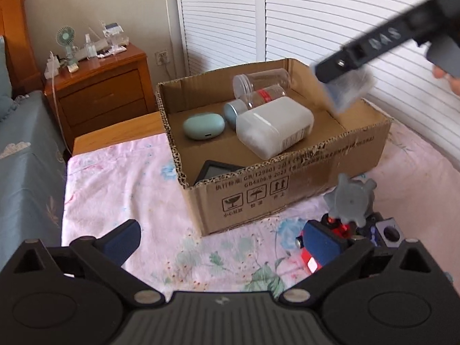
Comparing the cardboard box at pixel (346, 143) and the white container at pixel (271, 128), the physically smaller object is the white container.
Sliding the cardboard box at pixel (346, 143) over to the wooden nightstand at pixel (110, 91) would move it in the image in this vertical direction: up.
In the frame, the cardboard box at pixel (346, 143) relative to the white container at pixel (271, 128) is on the right.
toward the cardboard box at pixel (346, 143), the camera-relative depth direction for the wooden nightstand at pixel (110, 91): closer
